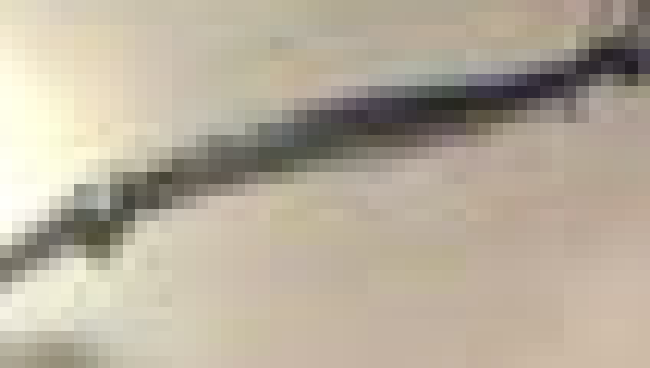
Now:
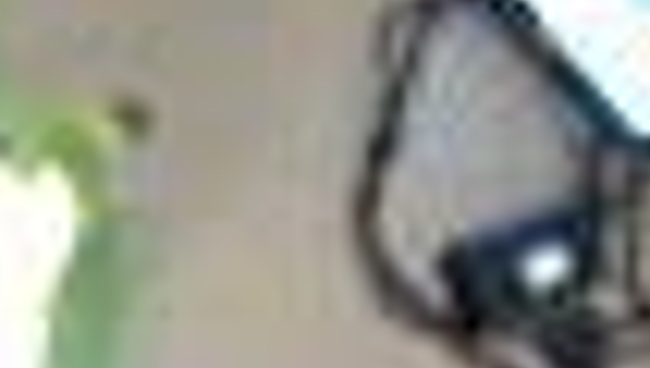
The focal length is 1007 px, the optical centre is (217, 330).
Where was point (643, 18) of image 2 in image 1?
out of view
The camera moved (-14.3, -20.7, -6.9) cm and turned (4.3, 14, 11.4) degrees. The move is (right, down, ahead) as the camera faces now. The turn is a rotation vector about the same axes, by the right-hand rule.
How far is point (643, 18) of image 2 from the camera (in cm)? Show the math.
Same point in image 1: out of view, so can't triangulate
Estimated depth ≈ 35.1 cm
